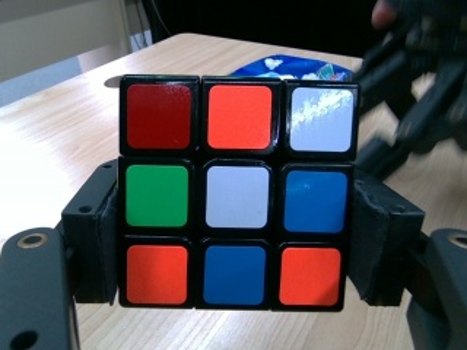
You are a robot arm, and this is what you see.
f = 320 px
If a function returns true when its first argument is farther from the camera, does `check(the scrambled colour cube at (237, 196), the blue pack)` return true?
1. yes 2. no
2.
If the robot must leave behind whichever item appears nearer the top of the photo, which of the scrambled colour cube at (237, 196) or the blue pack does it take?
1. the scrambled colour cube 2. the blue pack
1.
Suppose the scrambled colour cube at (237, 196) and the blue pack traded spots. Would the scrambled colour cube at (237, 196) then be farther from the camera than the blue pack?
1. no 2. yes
2.
